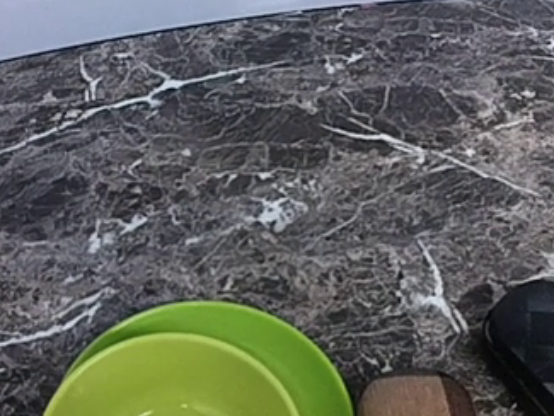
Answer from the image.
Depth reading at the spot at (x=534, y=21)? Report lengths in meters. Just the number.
0.569
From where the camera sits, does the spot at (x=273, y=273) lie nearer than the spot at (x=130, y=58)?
yes
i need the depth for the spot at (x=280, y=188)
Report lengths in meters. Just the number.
0.397
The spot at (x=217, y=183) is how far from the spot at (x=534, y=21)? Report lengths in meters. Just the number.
0.406
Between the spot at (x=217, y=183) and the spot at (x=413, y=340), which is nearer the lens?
spot at (x=413, y=340)
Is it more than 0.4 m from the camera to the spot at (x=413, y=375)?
no
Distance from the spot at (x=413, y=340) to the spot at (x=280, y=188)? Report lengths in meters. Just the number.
0.139
